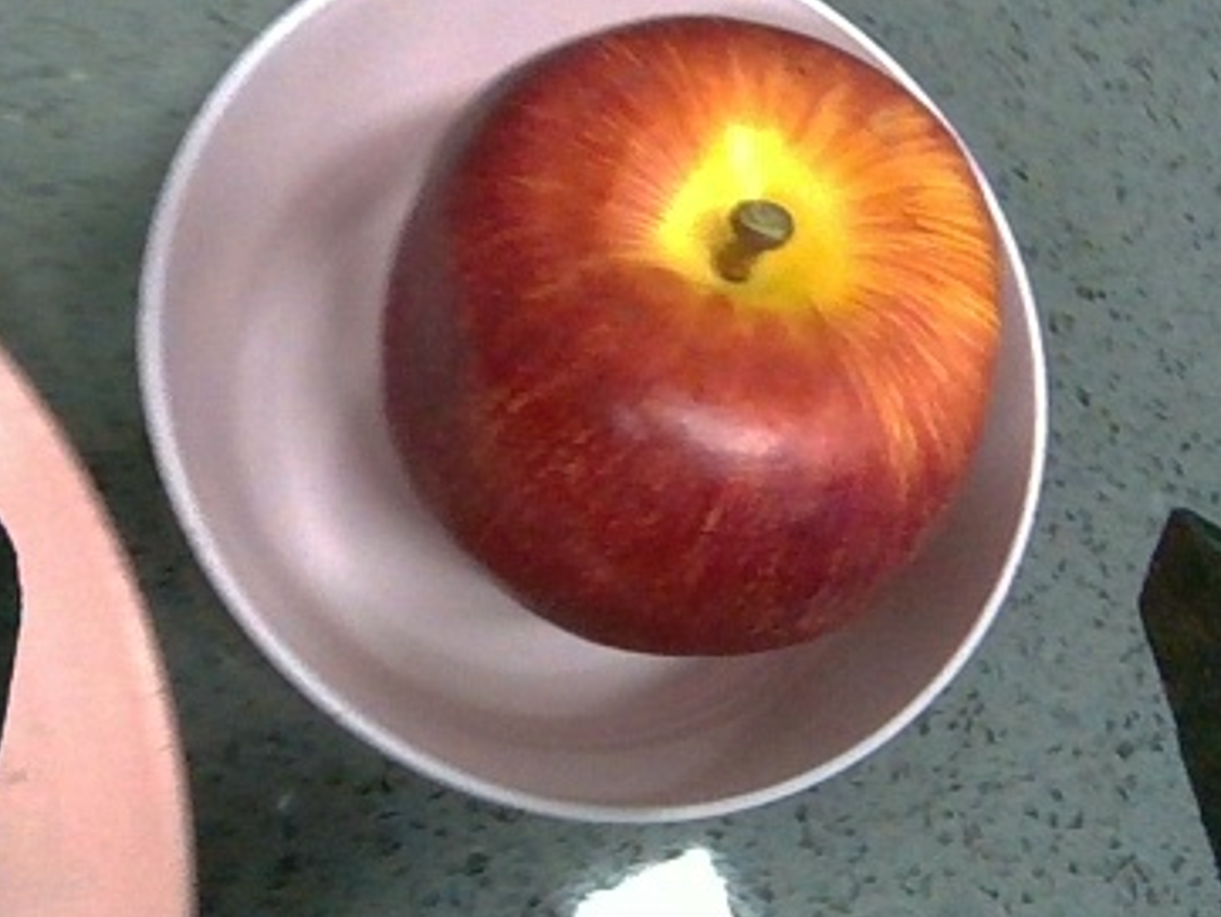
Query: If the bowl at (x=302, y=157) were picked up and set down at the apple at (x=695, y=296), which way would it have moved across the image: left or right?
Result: right
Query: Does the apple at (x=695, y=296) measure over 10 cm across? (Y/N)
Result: N
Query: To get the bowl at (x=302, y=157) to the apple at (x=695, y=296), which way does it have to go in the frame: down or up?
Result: down
